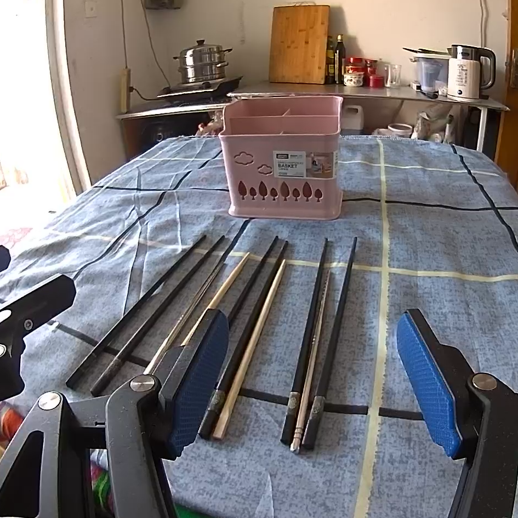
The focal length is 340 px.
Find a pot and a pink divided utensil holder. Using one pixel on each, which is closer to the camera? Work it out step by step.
Pot: pixel (204, 62), depth ≈ 143.0 cm
Pink divided utensil holder: pixel (277, 141), depth ≈ 37.8 cm
Comparison: 37.8 < 143.0
Answer: pink divided utensil holder
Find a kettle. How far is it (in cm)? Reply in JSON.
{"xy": [466, 59], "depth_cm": 111.6}
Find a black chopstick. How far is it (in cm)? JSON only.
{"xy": [317, 408], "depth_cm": 19.7}
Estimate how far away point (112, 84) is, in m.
1.365
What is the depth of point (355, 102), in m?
1.651
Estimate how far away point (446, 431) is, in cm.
6.5
